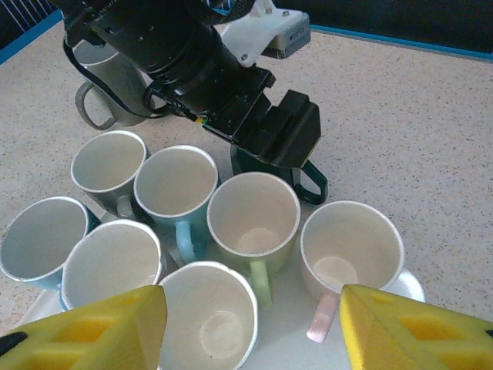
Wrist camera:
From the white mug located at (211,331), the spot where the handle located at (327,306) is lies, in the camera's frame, 9.9 cm right, 5.7 cm up and 7.7 cm back.
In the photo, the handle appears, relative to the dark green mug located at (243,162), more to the right.
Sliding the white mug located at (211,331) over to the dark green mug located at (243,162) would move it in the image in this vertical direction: up.
